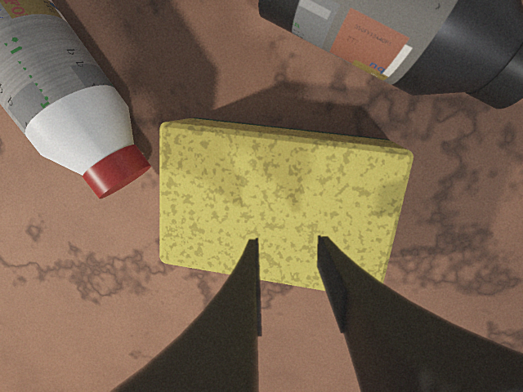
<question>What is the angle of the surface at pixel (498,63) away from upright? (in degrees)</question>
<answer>55</answer>
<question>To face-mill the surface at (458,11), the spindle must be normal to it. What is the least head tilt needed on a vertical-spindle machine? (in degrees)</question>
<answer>1</answer>
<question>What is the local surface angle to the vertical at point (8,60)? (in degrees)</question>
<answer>76</answer>
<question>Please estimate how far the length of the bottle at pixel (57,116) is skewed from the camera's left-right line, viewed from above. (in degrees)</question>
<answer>56</answer>
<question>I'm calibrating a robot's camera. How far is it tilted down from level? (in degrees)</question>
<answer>71</answer>
